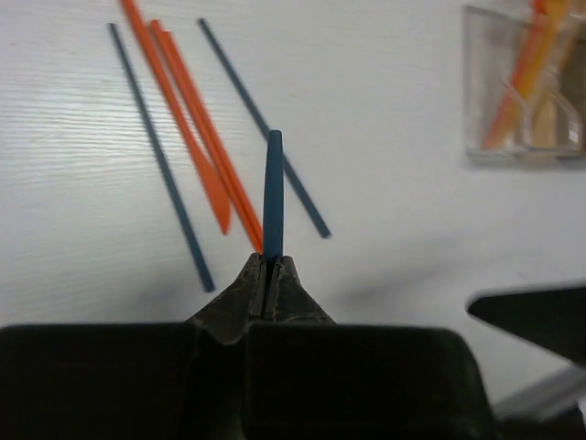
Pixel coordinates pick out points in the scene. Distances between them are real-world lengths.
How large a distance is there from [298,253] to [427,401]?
0.868 feet

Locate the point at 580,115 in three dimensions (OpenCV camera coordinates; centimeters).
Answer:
(33.9, -12.4, 41.0)

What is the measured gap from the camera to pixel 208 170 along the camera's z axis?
0.258 metres

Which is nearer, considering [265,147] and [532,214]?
[265,147]

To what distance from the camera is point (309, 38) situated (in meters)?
0.289

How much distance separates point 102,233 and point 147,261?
0.034 metres

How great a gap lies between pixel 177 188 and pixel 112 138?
0.051m

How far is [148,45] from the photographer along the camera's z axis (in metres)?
0.235

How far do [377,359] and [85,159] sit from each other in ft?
0.791

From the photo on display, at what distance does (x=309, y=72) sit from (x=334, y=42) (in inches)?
1.50

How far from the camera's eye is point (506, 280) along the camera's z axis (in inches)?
16.30

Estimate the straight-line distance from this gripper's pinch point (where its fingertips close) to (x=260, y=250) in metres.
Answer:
0.128

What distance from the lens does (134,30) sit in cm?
23.3

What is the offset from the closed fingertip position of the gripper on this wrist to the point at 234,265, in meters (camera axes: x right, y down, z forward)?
(-0.033, 0.015, 0.122)

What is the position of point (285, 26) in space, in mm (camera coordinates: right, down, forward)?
(-1, -154, 279)

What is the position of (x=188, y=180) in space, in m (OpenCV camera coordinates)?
(-0.069, -0.030, 0.253)

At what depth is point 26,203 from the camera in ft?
0.697

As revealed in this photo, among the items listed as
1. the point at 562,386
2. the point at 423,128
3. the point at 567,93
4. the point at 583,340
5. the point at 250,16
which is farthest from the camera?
the point at 562,386

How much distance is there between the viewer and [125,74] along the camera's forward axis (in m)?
0.232

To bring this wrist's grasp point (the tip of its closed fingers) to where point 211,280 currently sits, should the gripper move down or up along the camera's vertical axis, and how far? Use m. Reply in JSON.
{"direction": "down", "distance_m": 0.025}

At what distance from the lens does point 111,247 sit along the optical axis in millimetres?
234

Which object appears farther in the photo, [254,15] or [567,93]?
[567,93]

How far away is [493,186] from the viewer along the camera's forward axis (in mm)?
396

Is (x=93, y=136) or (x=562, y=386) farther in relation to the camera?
(x=562, y=386)

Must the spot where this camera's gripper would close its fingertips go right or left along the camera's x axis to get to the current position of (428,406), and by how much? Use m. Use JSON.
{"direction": "right", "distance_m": 0.017}

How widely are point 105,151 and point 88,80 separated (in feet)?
0.147

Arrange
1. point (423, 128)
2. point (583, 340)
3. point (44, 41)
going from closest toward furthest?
point (583, 340) < point (44, 41) < point (423, 128)
